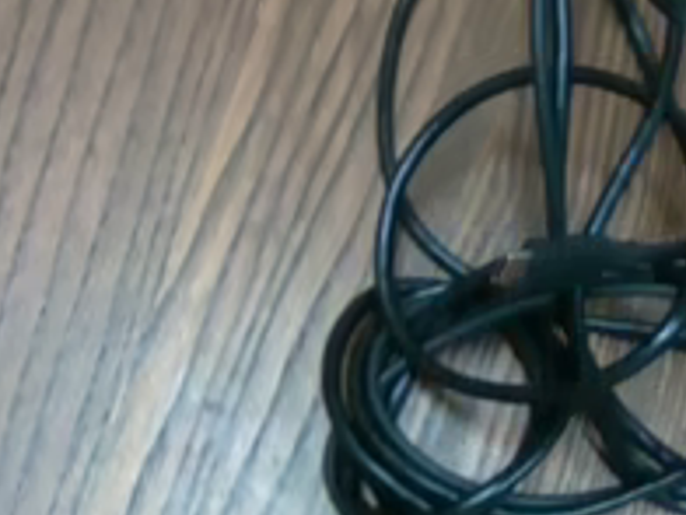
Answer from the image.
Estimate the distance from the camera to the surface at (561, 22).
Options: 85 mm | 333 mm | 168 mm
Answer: 333 mm
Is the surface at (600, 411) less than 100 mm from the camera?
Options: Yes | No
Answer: No
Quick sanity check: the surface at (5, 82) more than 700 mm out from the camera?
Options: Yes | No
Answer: No
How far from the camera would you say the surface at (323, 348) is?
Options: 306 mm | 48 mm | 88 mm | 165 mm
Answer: 306 mm
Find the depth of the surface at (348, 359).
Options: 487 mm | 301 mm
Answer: 301 mm
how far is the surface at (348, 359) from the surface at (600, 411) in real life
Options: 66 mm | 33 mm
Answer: 66 mm
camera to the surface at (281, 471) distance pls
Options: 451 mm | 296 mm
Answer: 296 mm
